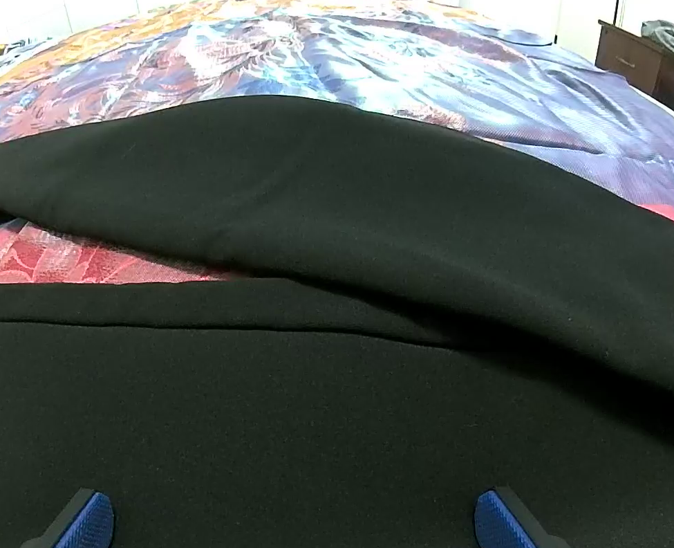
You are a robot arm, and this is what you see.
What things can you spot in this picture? Black fabric, colorful printed cloth, red patterned fabric, brown wooden furniture, blue gripper tips
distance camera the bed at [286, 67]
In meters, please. 0.391 metres
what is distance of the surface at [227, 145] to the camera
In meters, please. 0.211 metres
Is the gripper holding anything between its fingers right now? No, its two blue-tipped fingers are wide apart with nothing gripped between them.
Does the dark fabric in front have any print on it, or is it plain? It is plain black with no print, just folds and a seam-like line.
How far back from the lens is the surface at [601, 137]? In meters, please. 0.292 metres
